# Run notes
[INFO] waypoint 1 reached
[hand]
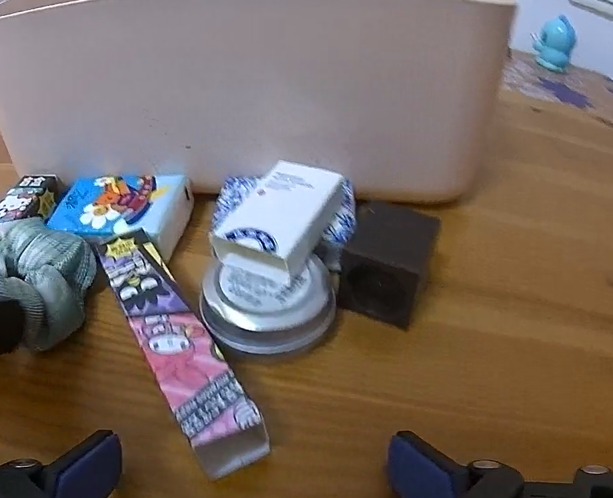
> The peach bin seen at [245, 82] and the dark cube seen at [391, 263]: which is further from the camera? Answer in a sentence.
It's the peach bin.
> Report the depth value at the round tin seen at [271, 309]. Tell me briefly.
179mm or so.
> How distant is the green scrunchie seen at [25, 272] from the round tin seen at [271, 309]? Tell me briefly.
About 106mm apart.
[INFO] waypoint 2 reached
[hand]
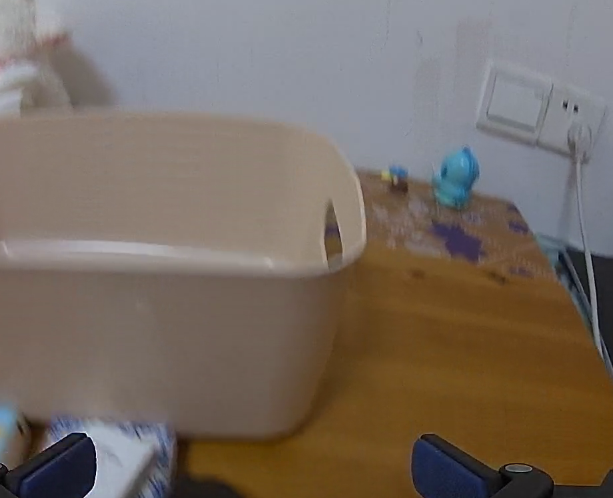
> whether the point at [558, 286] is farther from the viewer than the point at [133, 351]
yes
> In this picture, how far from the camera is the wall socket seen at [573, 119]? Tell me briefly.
563mm, roughly.
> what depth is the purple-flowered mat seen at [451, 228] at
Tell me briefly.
About 518mm.
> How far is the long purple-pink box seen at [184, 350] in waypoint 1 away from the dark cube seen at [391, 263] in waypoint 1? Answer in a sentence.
It's about 81mm.
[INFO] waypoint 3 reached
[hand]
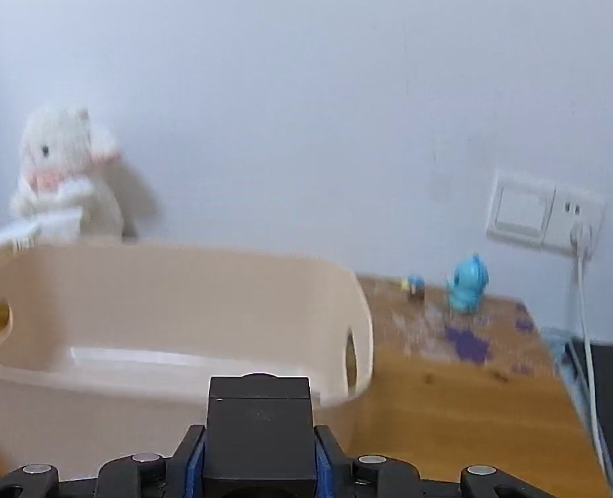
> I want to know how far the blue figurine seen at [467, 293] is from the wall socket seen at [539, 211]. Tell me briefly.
Straight line: 159mm.
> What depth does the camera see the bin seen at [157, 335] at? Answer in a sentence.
I'd estimate 442mm.
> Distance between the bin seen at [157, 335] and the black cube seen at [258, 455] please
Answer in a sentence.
They're about 351mm apart.
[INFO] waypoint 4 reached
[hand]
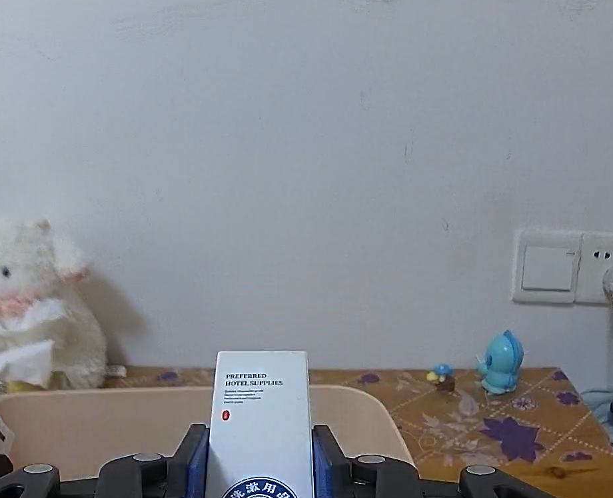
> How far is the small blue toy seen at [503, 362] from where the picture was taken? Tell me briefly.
Roughly 508mm from the viewpoint.
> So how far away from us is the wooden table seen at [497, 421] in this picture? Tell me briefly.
465mm from the camera.
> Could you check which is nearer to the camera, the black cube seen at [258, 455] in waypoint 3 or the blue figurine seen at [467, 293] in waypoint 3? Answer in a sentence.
Pretty sure it's the black cube.
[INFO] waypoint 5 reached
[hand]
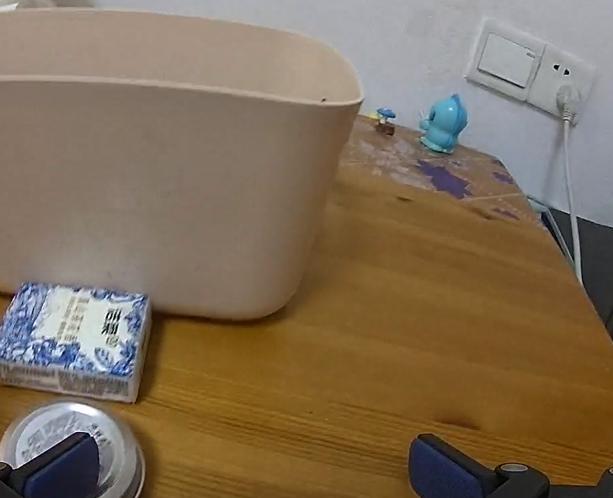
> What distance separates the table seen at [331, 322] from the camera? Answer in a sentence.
The camera is 263mm from the table seen at [331, 322].
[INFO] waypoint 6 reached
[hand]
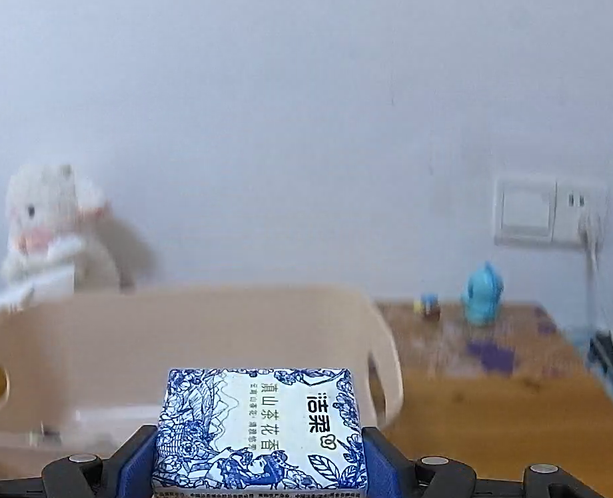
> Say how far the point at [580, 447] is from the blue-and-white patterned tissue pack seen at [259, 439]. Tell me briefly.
About 350mm.
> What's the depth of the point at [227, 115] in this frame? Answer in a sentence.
It's roughly 613mm from the lens.
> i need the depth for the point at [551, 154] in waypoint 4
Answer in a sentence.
The camera is 526mm from the point at [551, 154] in waypoint 4.
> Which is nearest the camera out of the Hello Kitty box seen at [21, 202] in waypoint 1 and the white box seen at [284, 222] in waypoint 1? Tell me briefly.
Going with the white box.
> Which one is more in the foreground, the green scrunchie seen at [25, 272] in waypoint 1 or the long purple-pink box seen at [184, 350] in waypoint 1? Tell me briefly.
the long purple-pink box
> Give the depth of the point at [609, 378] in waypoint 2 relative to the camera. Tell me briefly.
341mm from the camera.
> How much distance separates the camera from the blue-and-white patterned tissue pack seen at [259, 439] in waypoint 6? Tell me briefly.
Depth: 126mm.
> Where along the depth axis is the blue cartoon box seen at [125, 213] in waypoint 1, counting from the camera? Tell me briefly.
Around 221mm.
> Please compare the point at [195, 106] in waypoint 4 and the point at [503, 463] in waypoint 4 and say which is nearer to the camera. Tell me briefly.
The point at [503, 463] in waypoint 4, it seems.
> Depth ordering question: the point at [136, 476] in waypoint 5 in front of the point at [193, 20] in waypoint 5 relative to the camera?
yes
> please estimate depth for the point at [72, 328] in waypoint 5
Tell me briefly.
186mm, roughly.
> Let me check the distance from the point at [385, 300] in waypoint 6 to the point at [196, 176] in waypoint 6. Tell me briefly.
Roughly 296mm.
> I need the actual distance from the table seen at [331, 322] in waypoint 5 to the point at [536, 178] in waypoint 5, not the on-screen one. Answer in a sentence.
They're about 509mm apart.
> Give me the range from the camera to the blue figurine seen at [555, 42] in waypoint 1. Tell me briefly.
506mm or so.
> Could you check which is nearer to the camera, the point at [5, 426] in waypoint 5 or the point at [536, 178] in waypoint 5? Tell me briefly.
The point at [5, 426] in waypoint 5, I think.
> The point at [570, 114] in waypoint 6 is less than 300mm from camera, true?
no
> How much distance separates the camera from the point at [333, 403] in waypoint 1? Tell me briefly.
Depth: 171mm.
